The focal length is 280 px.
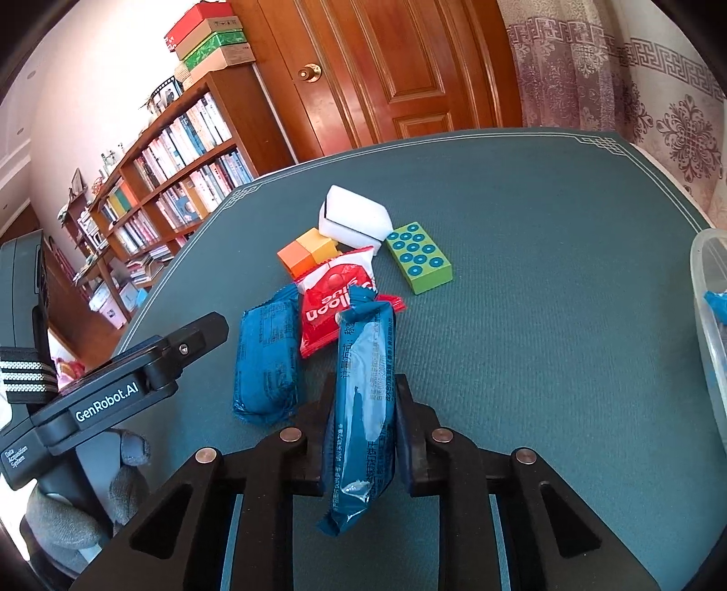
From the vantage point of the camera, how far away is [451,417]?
127 millimetres

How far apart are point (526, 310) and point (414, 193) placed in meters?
0.18

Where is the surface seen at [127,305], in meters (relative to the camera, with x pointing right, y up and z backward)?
(-1.877, 0.025, -1.630)

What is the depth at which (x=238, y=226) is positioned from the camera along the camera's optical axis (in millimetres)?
376

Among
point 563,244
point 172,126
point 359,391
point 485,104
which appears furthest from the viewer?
point 172,126

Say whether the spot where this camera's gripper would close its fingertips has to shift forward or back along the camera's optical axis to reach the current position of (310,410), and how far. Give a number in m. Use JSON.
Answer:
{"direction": "back", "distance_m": 0.036}

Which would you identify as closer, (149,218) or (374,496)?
(374,496)

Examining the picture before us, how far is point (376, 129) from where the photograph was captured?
804 mm

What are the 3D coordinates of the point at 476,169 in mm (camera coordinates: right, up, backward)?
(127, 158, -270)

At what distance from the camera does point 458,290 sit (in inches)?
6.96

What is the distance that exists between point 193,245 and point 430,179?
1.268 feet

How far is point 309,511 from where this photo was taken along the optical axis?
11.5 cm

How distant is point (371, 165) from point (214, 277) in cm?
25.6

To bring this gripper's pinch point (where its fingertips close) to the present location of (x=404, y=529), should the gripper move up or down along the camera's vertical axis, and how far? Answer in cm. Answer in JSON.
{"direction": "down", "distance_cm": 6.4}

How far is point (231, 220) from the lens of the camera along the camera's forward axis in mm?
405

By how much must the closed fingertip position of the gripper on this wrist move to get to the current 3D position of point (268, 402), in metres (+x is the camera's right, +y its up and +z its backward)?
(-0.055, -0.016, -0.017)

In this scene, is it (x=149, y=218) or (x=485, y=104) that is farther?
(x=149, y=218)

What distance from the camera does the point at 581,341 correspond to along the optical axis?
123mm

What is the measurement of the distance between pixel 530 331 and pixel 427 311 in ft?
0.22

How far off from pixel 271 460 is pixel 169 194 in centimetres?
142.2

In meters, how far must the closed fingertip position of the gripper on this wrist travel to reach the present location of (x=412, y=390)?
0.03

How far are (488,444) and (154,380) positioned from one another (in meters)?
0.15

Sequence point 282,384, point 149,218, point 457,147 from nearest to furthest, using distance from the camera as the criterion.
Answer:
point 282,384, point 457,147, point 149,218

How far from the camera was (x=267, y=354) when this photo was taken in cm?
16.2

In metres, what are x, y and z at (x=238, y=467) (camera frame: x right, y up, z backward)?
(-0.037, -0.047, -0.067)

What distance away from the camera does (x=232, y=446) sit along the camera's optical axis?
15.2 cm
